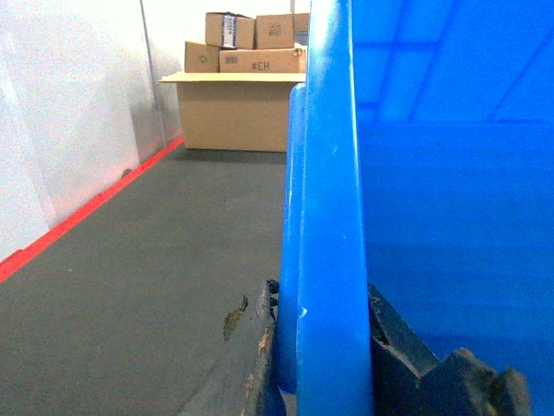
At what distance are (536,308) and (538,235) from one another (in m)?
0.056

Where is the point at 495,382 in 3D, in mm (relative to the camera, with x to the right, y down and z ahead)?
(27, 21, 44)

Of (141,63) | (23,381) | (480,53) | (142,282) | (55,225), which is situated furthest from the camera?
(141,63)

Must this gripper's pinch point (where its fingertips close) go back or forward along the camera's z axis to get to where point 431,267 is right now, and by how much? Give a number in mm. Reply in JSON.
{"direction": "forward", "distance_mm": 149}

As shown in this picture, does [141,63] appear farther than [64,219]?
Yes

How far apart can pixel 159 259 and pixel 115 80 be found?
2.026ft

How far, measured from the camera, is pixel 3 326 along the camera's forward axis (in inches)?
18.49

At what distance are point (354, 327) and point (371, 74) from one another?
0.217 metres

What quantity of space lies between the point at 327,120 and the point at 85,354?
46.1 centimetres

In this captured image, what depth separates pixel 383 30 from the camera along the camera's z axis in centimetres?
21.5

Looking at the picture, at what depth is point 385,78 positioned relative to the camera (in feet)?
0.819

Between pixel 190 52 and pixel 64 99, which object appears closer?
pixel 64 99

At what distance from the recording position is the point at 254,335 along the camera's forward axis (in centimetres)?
7.4

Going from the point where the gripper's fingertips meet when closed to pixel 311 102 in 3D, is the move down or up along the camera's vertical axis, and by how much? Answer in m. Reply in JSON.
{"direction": "up", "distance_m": 0.055}

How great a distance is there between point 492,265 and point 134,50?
1.119 meters

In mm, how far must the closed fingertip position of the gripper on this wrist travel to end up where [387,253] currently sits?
167

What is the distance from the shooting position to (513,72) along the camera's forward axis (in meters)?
0.243

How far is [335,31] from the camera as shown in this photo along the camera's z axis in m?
0.123

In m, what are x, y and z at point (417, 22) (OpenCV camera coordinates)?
(0.079, -0.116, 0.209)

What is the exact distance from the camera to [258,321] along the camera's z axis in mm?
77

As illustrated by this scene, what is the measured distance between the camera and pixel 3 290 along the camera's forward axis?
0.538m

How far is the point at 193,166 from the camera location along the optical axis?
1056mm

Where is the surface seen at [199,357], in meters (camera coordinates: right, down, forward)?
(-0.104, 0.171, 0.420)

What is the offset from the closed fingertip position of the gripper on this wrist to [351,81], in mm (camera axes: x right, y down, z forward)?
(12, -65, 9)

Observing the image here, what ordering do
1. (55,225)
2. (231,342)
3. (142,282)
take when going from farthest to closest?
(55,225) > (142,282) > (231,342)

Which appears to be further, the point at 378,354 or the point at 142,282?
the point at 142,282

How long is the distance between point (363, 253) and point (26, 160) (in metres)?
0.802
